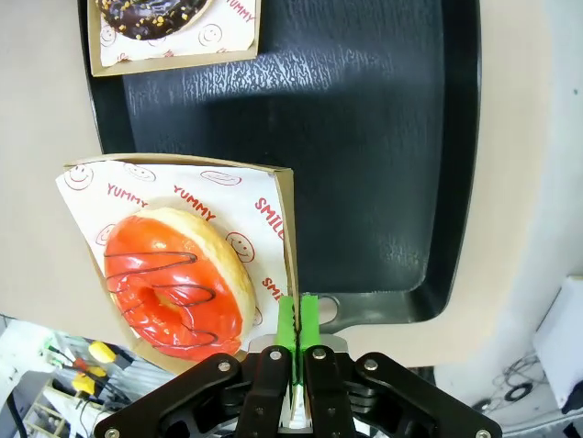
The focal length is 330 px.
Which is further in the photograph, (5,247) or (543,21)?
(5,247)

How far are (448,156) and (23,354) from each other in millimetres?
959

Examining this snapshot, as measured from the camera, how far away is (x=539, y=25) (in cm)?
17.4

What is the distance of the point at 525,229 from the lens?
0.26 meters

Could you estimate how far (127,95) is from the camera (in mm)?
241

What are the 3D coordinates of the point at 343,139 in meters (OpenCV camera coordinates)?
(0.039, -0.060, 0.242)

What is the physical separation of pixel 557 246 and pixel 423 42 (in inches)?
59.43

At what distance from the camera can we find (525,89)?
203mm

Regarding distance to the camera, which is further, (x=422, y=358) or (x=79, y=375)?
(x=79, y=375)

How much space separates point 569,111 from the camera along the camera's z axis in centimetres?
88.4

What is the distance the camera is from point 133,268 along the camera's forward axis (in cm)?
14.3

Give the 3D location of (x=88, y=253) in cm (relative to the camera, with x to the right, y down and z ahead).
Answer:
(-23.8, 4.0, 33.9)

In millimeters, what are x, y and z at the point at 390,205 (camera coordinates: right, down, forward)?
(81, -11, 263)

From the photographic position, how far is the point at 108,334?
0.41 m

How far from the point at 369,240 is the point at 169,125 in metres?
0.19

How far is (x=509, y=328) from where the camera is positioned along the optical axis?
56.36 inches

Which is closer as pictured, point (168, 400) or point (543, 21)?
point (168, 400)

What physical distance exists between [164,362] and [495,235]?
0.947 ft

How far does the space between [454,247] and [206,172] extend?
0.687ft

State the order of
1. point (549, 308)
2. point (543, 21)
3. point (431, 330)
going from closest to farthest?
point (543, 21) → point (431, 330) → point (549, 308)

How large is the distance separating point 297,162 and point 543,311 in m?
1.82

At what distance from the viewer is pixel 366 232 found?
0.909 ft

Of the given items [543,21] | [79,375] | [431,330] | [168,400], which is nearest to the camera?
[168,400]
